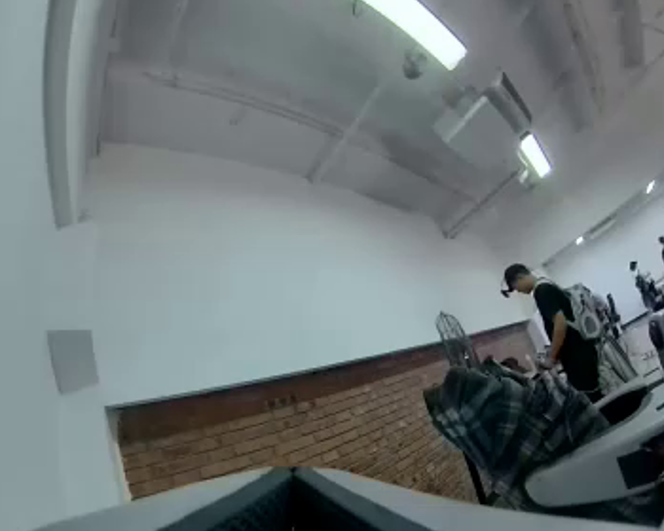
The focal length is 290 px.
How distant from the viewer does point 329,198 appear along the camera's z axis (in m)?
2.681

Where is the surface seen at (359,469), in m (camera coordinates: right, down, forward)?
(0.182, 1.096, 1.310)

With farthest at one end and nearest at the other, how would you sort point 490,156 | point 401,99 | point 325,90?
point 490,156, point 401,99, point 325,90

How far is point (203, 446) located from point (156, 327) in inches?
22.47

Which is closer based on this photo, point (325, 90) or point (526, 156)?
point (325, 90)

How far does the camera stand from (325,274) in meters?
1.942

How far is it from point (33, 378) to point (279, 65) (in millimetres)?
2226

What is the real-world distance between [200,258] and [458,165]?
322.6cm

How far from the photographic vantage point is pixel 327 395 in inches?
59.61

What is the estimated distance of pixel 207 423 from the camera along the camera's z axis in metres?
1.059

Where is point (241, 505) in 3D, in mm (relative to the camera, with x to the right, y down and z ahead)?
(-25, 70, 62)

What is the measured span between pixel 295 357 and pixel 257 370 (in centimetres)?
23.0

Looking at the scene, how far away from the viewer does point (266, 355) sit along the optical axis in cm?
129.3

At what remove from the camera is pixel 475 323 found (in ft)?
9.539

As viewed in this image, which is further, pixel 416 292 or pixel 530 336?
pixel 530 336

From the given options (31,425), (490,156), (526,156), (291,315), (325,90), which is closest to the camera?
(31,425)

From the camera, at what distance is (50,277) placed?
0.742 m

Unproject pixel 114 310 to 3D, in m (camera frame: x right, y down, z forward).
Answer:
(-0.917, 0.154, 1.000)

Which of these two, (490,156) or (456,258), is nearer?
(490,156)

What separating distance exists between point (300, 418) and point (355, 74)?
244.1 cm

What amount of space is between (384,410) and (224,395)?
1032 millimetres

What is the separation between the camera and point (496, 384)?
167 mm

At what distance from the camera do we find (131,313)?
3.398 ft
